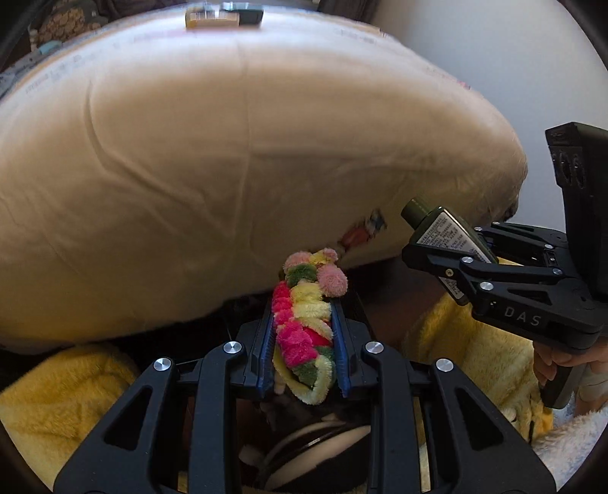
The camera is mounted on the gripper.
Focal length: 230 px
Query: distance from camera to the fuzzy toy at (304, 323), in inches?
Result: About 3.8 in.
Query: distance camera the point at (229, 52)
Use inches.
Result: About 4.1 in.
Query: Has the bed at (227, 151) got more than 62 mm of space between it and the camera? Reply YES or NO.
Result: YES.
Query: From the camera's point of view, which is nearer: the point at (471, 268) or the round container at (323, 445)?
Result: The point at (471, 268).
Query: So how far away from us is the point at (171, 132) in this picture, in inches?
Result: About 3.6 in.
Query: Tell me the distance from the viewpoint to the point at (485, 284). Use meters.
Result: About 0.087 m.
